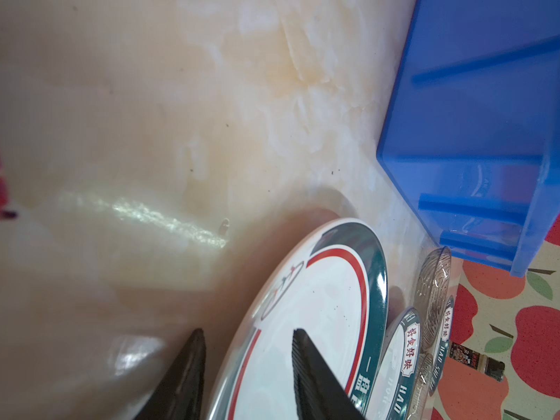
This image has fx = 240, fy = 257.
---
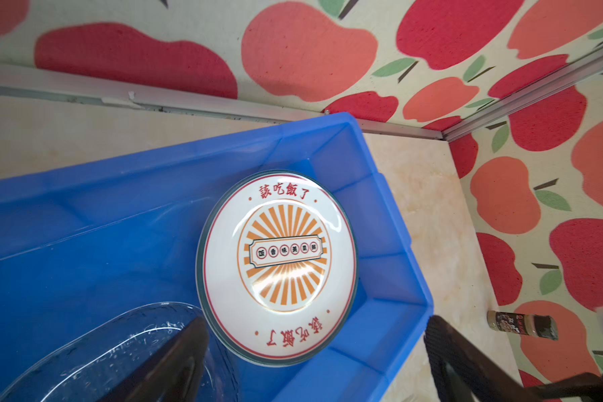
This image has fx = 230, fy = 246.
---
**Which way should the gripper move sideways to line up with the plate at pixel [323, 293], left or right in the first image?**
right

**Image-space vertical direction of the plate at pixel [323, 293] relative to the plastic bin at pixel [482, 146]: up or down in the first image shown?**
down

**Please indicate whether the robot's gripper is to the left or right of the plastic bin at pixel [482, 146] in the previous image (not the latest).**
left

